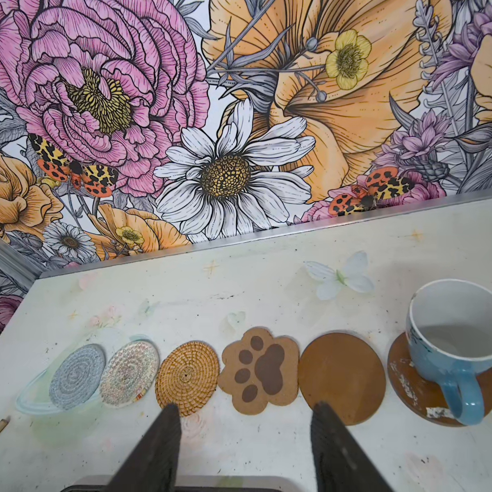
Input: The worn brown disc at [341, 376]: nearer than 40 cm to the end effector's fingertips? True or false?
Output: True
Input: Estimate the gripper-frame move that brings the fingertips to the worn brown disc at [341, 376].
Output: Right by 12.9 cm, down by 20.0 cm, forward by 19.4 cm
